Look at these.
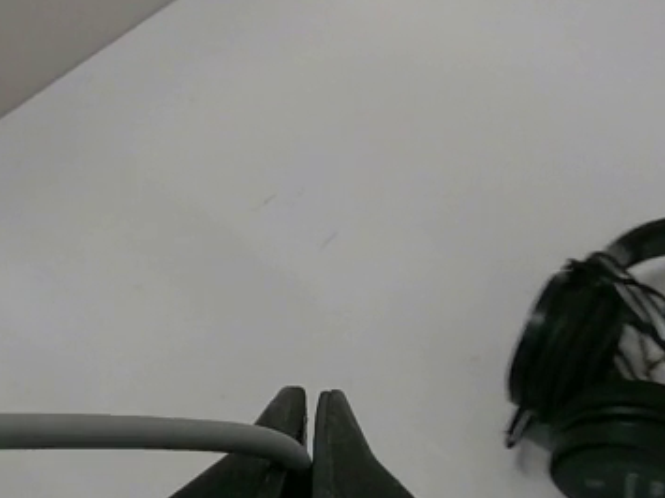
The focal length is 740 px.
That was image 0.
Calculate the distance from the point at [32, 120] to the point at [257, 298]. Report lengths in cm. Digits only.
33.0

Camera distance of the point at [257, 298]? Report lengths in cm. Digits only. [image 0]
45.6

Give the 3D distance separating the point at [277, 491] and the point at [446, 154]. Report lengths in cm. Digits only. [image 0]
42.7

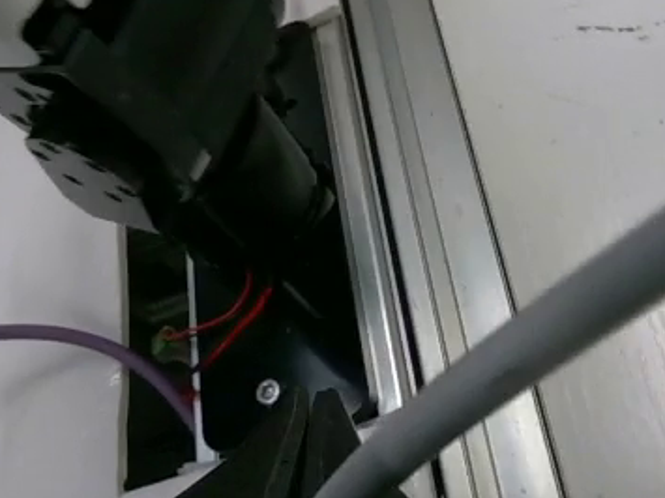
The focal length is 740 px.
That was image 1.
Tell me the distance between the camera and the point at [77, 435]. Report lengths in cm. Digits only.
31.4

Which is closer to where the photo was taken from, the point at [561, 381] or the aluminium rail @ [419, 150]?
point at [561, 381]

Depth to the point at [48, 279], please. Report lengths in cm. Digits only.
36.6

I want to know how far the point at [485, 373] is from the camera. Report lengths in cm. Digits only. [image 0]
38.0

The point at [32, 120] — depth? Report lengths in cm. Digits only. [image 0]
65.8

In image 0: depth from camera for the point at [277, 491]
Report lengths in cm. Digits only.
9.0

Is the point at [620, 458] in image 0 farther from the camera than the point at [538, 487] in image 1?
Yes

